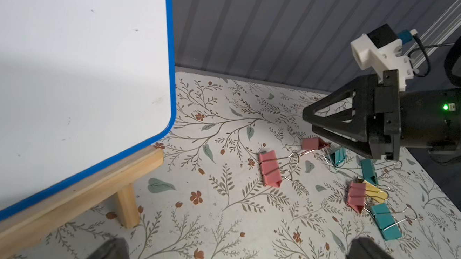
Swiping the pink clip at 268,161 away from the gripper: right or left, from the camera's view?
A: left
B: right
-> B
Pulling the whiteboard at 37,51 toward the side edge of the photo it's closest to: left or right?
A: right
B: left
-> B
